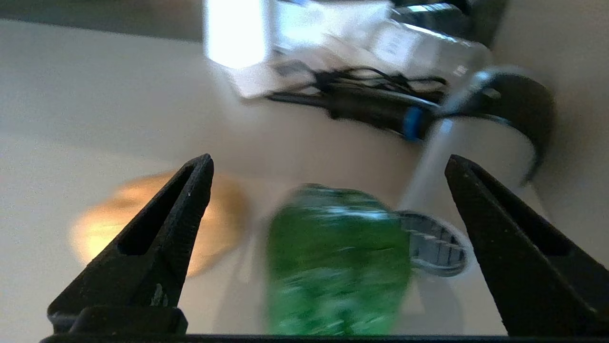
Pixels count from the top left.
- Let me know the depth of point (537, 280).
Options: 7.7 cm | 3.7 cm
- 7.7 cm
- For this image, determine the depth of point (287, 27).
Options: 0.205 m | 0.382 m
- 0.382 m
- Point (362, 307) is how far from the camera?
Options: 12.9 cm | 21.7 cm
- 12.9 cm
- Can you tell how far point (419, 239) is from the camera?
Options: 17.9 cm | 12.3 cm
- 17.9 cm
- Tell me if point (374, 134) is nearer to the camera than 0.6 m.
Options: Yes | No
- Yes
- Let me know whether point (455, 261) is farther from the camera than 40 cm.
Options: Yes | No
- No
